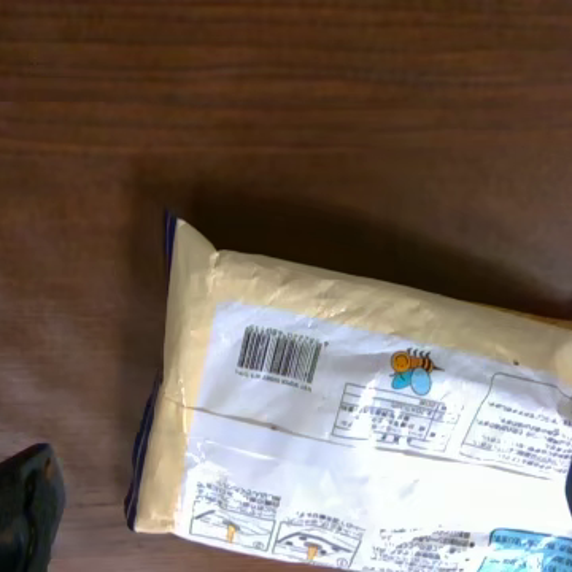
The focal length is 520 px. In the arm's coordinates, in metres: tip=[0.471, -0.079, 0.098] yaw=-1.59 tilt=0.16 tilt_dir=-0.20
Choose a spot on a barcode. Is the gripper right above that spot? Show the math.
Barcode: at (280, 355)
Where the gripper would land: (311, 328)
Gap right in the picture: about -0.010 m
Gap up in the picture: about -0.009 m
Picture right, in the arm's axes = (cos(yaw), sin(yaw)) = (cos(-1.59), sin(-1.59)) = (-0.019, -1.000)
Picture up, in the arm's axes = (-sin(yaw), cos(yaw)) = (1.000, -0.019)
Move = gap right * picture right + gap up * picture up = -0.010 * (-0.019, -1.000) + (-0.009) * (1.000, -0.019) = (-0.009, 0.010) m
Goal = tip + move = (0.471, -0.079) + (-0.009, 0.010) = (0.462, -0.069) m
Length of the move = sqrt((-0.009)^2 + 0.010^2) = 0.013 m
Lined up (within 0.02 m)? 0.013 < 0.02, so yes
